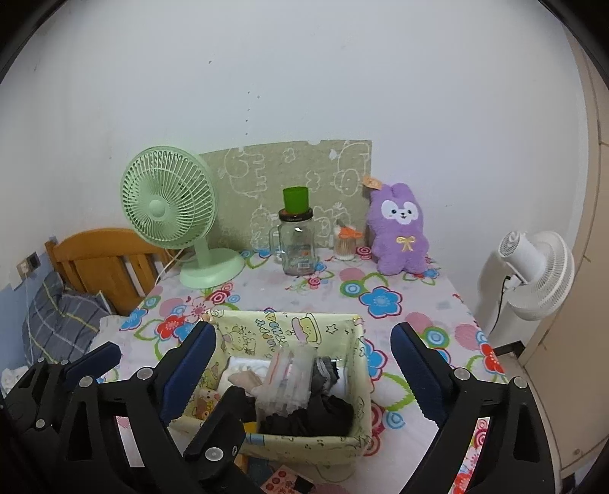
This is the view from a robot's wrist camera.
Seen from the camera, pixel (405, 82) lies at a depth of 41.0 cm.
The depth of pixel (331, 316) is 26.4 cm.
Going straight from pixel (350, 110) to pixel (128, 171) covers 50.3 cm.
